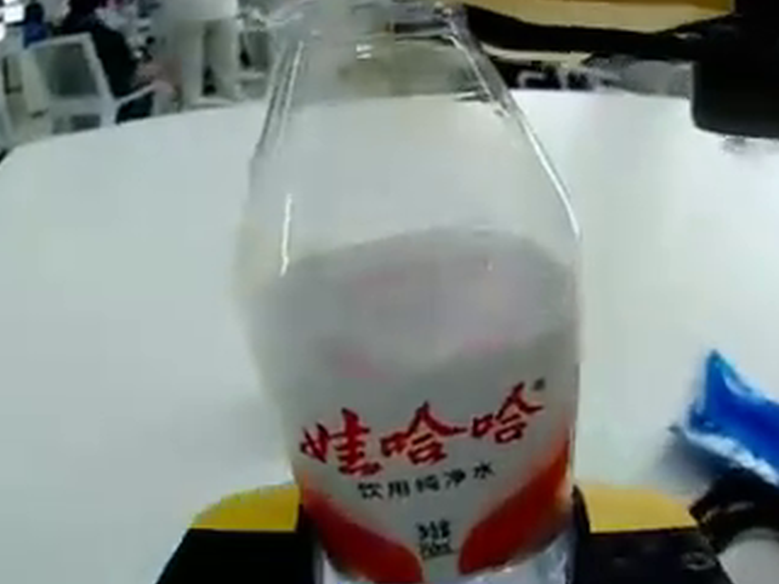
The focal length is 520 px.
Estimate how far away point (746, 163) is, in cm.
86.6
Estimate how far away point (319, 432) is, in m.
0.074
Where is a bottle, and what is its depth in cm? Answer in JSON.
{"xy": [411, 245], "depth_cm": 6.6}
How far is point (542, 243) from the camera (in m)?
0.069
